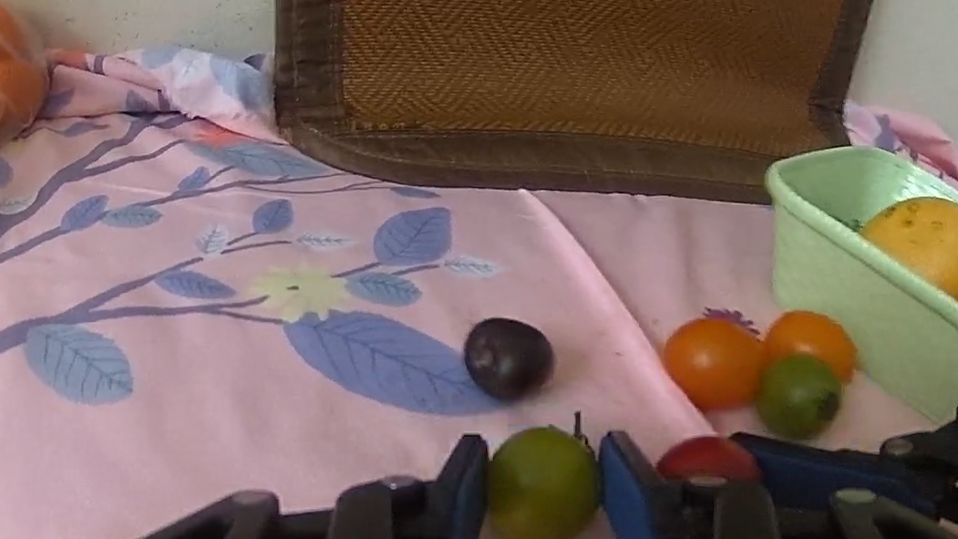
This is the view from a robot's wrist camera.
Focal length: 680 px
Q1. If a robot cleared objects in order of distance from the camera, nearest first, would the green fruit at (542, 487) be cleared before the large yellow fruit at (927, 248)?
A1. yes

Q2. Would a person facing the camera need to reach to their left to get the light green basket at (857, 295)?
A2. yes

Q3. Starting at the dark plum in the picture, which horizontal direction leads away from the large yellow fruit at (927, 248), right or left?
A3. left

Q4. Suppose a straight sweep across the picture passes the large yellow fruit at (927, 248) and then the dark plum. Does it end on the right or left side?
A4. left

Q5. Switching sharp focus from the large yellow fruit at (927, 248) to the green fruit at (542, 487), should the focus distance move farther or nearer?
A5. nearer

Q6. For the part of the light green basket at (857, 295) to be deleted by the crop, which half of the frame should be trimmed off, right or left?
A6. right

